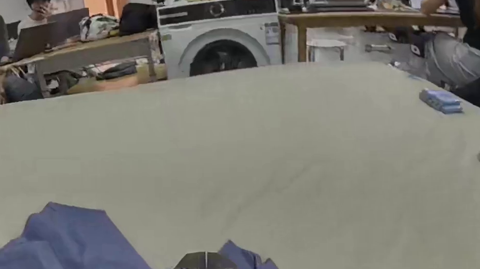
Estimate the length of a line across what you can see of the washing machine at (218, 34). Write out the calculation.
Physical size ~ 58.0 cm
Opposite edges: (161, 42), (279, 27)
Size in the image = sqrt((279 - 161)**2 + (42 - 27)**2) = 119 px
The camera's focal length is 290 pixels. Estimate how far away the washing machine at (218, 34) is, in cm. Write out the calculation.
Depth = focal length * physical size / size in the image = 290 * 58.0 / 119 = 141.3 cm
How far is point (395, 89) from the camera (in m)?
0.694
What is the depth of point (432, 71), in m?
1.268
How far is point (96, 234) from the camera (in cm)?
33.2
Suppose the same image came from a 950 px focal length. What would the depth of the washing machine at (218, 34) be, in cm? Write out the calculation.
Depth = focal length * physical size / size in the image = 950 * 58.0 / 119 = 463.0 cm
